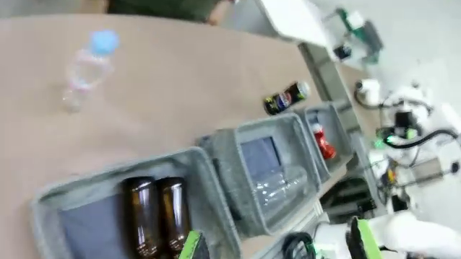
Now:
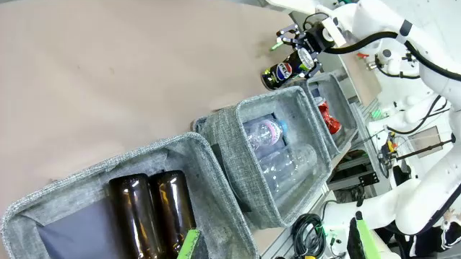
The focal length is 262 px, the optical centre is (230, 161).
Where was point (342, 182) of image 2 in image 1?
[342, 207]
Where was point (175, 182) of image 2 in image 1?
[177, 188]
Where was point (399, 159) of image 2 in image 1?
[399, 187]
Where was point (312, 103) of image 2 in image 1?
[307, 129]
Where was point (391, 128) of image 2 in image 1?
[391, 157]
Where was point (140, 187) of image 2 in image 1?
[148, 188]
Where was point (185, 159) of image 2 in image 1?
[187, 169]
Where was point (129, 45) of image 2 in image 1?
[147, 67]
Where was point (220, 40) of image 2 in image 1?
[227, 66]
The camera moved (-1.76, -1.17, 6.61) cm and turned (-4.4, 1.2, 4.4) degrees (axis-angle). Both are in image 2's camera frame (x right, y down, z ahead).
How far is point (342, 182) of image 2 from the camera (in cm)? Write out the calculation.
In image 1: (342, 207)
Lens distortion: too large to triangulate
Estimated depth: about 208.0 cm
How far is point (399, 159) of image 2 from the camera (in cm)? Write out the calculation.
In image 1: (399, 187)
Lens distortion: too large to triangulate
Estimated depth: about 191.7 cm
